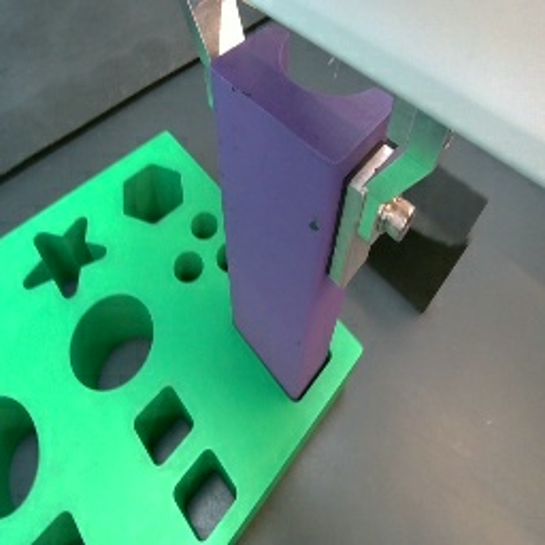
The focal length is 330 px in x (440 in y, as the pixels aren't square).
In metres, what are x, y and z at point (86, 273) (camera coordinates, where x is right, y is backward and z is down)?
(-0.126, -0.233, -0.001)

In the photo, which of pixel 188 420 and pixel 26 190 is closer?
pixel 188 420

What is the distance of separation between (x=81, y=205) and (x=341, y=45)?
0.247 m

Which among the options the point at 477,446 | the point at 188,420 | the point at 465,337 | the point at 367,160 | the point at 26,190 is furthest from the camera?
the point at 26,190

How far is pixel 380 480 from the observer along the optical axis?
0.230 metres

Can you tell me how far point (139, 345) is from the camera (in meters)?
0.259

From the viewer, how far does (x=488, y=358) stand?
27.4cm

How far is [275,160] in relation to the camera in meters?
0.117

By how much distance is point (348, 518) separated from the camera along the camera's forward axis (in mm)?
219

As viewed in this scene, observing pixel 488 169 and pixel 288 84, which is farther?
pixel 488 169

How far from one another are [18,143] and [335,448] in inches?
14.72

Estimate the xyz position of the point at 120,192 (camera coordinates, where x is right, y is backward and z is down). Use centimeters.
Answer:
(-11.7, -26.7, -5.0)

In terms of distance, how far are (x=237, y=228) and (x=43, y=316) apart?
149mm

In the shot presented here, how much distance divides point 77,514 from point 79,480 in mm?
12

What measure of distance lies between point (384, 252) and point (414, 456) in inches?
4.89

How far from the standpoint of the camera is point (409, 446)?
240 mm

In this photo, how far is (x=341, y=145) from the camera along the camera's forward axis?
0.102m

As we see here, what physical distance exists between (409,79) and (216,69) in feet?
0.248

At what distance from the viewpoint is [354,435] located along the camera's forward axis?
0.242 metres

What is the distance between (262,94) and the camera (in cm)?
11.3

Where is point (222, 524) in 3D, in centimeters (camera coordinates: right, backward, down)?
(-2.2, -17.0, 9.6)

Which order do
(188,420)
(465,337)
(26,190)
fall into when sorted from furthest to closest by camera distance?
(26,190) > (465,337) > (188,420)
